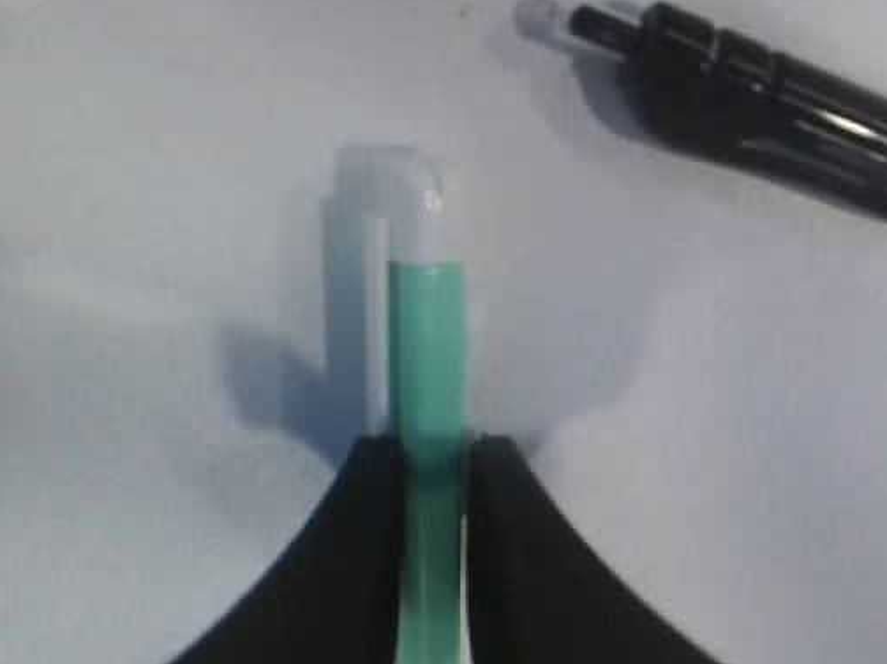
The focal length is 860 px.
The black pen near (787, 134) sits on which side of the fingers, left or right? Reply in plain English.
The side of the gripper that the black pen near (787, 134) is on is the right.
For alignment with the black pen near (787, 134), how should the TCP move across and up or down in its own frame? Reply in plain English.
In the gripper's frame, pointing the fingers straight at the black pen near (787, 134) calls for a shift of 4.5 centimeters right and 4.9 centimeters up.
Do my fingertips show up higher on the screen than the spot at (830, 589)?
Yes.
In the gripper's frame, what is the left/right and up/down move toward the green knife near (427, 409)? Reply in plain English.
For the TCP to aim directly at the green knife near (427, 409), the required in-plane correction is 0.1 centimeters left and 1.4 centimeters up.
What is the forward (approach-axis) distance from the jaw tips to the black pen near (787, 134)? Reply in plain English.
Along the tool axis, the black pen near (787, 134) sits beyond the tool tip by 1.0 centimeters.
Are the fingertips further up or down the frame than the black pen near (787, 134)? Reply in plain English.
In the frame, the fingertips appear further down.
